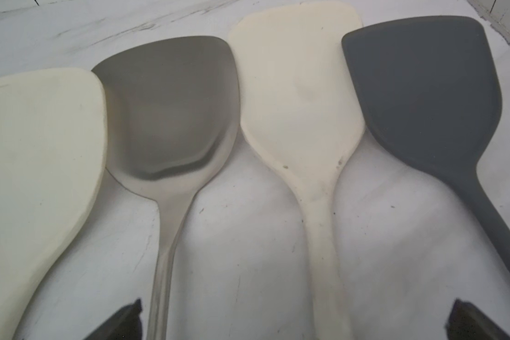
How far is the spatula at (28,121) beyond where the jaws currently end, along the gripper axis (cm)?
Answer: approx. 10 cm
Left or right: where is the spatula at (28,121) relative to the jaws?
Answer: left
